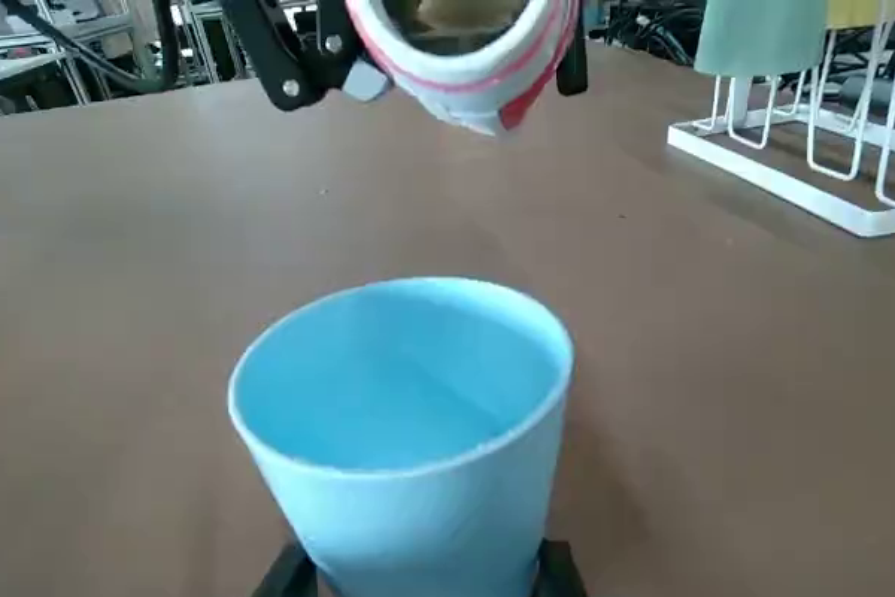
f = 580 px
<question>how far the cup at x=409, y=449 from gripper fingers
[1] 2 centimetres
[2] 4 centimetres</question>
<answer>[2] 4 centimetres</answer>
